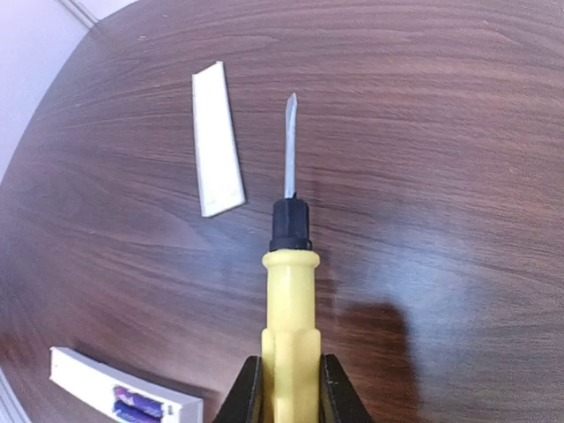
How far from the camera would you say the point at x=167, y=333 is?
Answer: The camera is separated from the point at x=167, y=333 by 172 millimetres.
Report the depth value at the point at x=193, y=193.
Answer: In this image, the depth of the point at x=193, y=193 is roughly 205 millimetres.
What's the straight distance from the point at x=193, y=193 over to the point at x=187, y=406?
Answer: As the crow flies, the point at x=193, y=193 to the point at x=187, y=406 is 140 millimetres.
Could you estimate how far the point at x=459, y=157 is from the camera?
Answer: From the lens, the point at x=459, y=157 is about 149 millimetres away.
